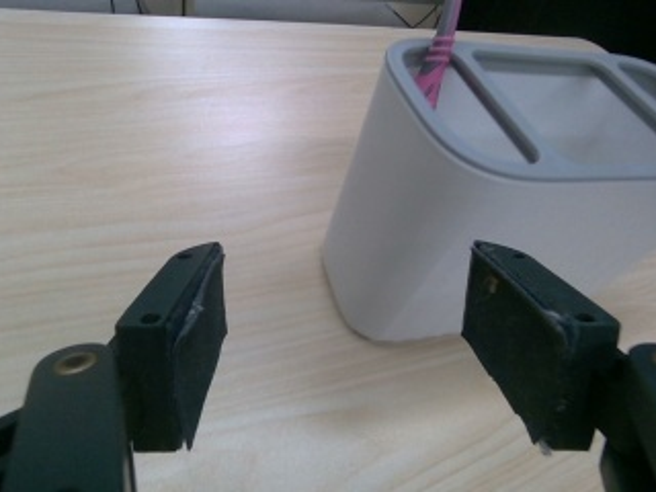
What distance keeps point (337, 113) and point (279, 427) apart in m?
0.23

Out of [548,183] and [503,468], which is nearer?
[548,183]

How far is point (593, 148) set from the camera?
22.3cm

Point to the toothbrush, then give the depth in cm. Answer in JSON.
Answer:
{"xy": [437, 52], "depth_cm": 16.4}

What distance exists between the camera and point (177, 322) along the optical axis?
71mm

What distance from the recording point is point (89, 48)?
0.30m

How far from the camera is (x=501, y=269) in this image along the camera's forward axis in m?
0.09

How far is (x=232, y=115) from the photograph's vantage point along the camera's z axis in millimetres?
294

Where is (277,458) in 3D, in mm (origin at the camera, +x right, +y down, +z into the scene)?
(-20, 82, 170)

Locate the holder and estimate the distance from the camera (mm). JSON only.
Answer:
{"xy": [484, 220], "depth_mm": 142}

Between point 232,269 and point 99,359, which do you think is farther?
point 232,269

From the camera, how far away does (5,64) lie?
0.885 ft

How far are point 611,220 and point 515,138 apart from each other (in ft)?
0.17

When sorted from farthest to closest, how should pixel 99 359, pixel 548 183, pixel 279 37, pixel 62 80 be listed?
pixel 279 37 → pixel 62 80 → pixel 548 183 → pixel 99 359

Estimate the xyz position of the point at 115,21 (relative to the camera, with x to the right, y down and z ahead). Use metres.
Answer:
(-0.166, -0.175, 0.336)

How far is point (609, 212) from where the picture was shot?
0.517 feet

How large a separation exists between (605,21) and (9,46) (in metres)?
1.26

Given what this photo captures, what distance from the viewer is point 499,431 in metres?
0.20

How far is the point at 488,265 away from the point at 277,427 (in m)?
0.12
